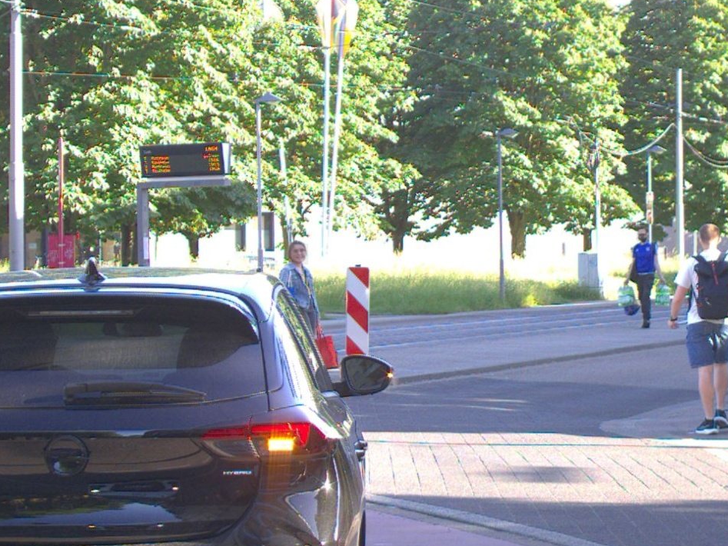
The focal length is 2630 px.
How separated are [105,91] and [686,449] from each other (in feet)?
138

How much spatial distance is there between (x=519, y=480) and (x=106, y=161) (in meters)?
43.3

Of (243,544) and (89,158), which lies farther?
(89,158)

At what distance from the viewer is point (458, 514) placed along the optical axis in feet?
48.9

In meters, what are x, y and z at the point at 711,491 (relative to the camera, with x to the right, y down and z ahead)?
(2.17, 1.36, 16.49)

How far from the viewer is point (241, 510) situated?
738 centimetres

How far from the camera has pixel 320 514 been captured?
24.4 feet

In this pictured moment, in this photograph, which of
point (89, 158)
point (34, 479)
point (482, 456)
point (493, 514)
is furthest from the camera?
point (89, 158)

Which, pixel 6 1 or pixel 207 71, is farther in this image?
pixel 207 71

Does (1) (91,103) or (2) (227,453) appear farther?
(1) (91,103)

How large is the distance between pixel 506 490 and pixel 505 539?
264 cm

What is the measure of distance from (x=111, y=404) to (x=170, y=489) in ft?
0.95

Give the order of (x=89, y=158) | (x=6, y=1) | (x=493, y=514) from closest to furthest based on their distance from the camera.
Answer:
1. (x=493, y=514)
2. (x=6, y=1)
3. (x=89, y=158)

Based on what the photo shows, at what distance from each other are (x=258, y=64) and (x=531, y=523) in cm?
5369

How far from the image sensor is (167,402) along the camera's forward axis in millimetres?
7503

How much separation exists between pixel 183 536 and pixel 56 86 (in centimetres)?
5493

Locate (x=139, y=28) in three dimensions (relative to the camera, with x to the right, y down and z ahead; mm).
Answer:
(-4997, -5393, 58616)

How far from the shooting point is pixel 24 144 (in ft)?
198

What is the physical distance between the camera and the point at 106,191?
195 feet

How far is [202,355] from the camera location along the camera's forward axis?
772 centimetres

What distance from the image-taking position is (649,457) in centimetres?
1948

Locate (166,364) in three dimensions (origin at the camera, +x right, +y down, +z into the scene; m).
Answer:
(-0.57, 0.27, 7.64)

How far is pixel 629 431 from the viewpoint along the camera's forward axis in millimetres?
22102
